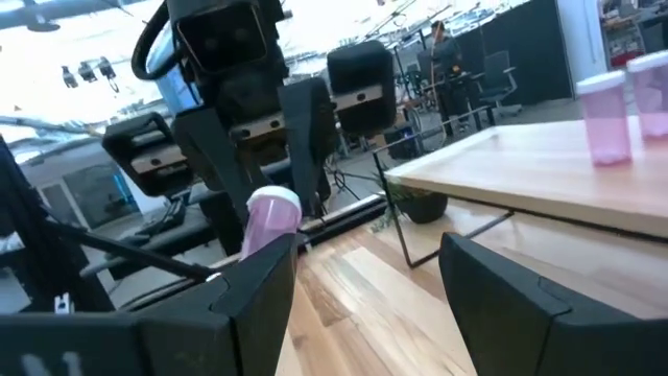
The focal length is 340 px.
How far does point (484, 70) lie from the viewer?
5066mm

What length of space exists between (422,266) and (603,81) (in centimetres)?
32.5

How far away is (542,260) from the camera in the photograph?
0.406m

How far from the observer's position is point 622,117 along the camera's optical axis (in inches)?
9.09

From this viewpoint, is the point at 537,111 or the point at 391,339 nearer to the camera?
the point at 391,339

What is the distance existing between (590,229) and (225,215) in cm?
92.8

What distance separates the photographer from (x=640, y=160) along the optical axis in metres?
0.232

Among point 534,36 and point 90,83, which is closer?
point 90,83

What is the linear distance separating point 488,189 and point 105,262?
1.025 m

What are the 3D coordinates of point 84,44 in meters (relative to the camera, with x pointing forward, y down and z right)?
(3.894, -1.704, -2.977)

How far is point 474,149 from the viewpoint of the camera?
1.378ft

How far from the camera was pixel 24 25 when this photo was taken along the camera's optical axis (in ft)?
11.660

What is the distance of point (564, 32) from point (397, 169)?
18.694 ft

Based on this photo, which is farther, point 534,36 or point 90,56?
point 534,36

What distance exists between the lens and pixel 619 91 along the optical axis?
0.740 feet

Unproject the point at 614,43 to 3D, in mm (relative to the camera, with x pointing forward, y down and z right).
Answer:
(4782, -2106, 3960)

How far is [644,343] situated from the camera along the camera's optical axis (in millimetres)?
42

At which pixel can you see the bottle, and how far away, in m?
(269, 220), 0.156 m
